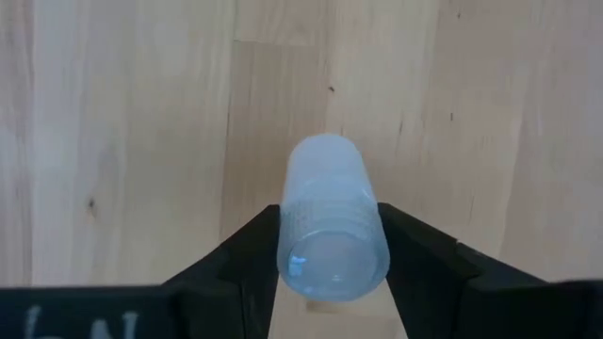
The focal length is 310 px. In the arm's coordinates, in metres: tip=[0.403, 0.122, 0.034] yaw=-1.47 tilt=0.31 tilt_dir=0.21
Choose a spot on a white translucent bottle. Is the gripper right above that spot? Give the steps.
White translucent bottle: at (334, 253)
Where the gripper would land: (332, 220)
Gap right in the picture ≈ 0.000 m
Gap up in the picture ≈ -0.004 m
Picture right, in the arm's axes = (cos(yaw), sin(yaw)) = (cos(-1.47), sin(-1.47)) = (0.101, -0.995)
Picture up, in the arm's axes = (-sin(yaw), cos(yaw)) = (0.995, 0.101)
Move = gap right · picture right + gap up · picture up = 0.000 · (0.101, -0.995) + (-0.004) · (0.995, 0.101) = (-0.004, 0.000) m
New position = tip + move = (0.403, 0.122) + (-0.004, 0.000) = (0.399, 0.122) m
Distance to move = √((-0.004)² + 0.000²) = 0.004 m
Lined up (within 0.02 m)? 0.004 < 0.02, so yes
